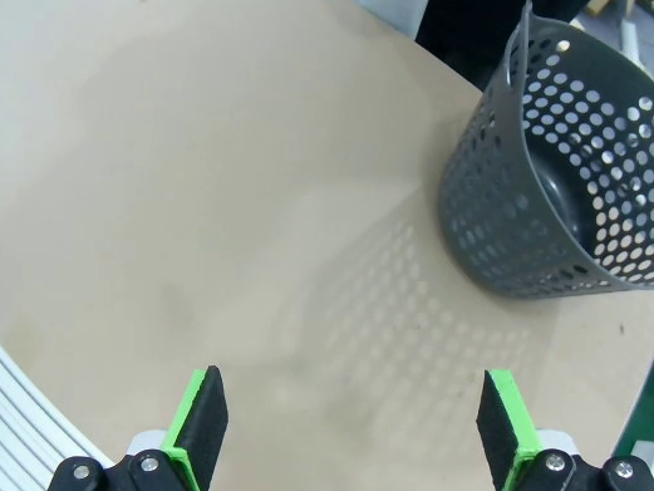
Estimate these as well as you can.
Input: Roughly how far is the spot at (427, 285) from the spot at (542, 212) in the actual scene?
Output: It's about 18.4 centimeters.
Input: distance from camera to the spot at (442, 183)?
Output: It's about 46.4 centimeters away.
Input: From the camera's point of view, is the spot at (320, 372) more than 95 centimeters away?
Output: No
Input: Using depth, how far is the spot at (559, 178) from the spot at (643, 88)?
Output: I get 16.9 centimeters.
